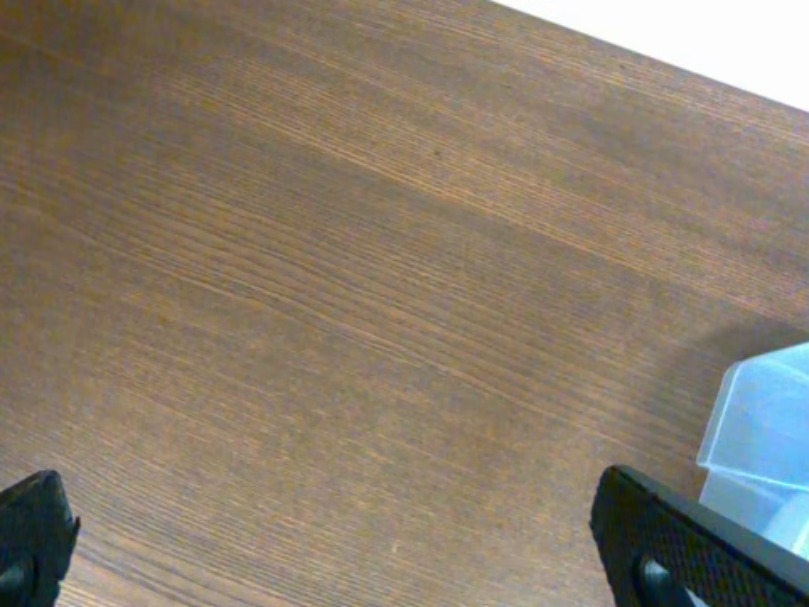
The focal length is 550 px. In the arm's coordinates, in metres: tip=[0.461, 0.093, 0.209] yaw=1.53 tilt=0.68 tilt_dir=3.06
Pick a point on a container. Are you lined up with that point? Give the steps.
Container: pixel (787, 447)
Where the gripper would land, going straight down: (326, 452)
Offset right in the image ≈ 0.261 m
Offset up in the image ≈ 0.004 m
Image right, in the arm's axes = (cos(yaw), sin(yaw)) = (cos(1.53), sin(1.53)) = (0.041, 0.999)
Image up, in the arm's axes = (-sin(yaw), cos(yaw)) = (-0.999, 0.041)
Move = offset right · image right + offset up · image up = 0.261 · (0.041, 0.999) + 0.004 · (-0.999, 0.041) = (0.007, 0.261) m
New position = tip + move = (0.461, 0.093) + (0.007, 0.261) = (0.468, 0.354) m
Length of the move = √(0.007² + 0.261²) = 0.261 m
Lined up (within 0.02 m)? 0.261 ≥ 0.02, so no
